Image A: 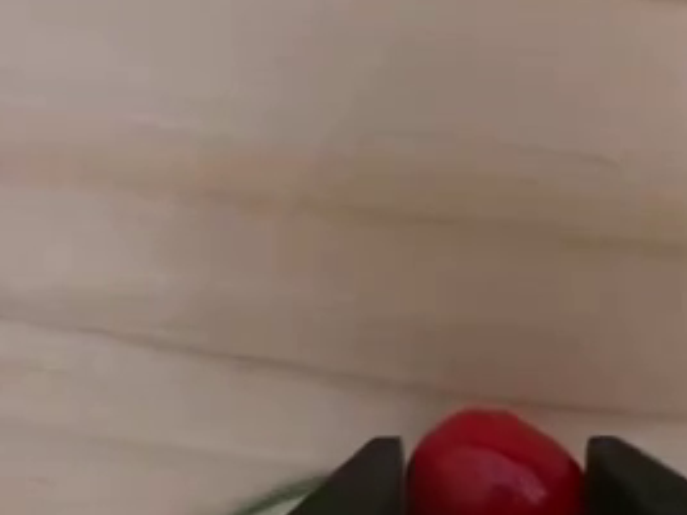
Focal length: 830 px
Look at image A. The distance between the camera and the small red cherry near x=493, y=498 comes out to 3.8 inches.
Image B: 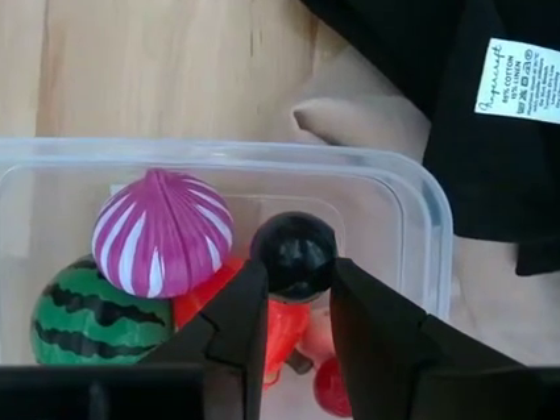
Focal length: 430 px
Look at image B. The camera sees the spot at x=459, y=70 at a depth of 5.7 inches.
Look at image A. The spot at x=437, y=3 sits 4.2 inches from the camera.
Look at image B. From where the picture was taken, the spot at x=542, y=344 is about 8.5 inches away.
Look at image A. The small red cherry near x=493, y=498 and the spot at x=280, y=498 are 1.6 inches apart.
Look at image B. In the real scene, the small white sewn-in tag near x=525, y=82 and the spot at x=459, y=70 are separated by 0.9 inches, point to point.
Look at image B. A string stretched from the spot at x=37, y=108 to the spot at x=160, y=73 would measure 2.6 inches.
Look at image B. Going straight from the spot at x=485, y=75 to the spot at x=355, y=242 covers 3.9 inches.
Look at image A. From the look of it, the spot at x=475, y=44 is 4.2 inches from the camera.
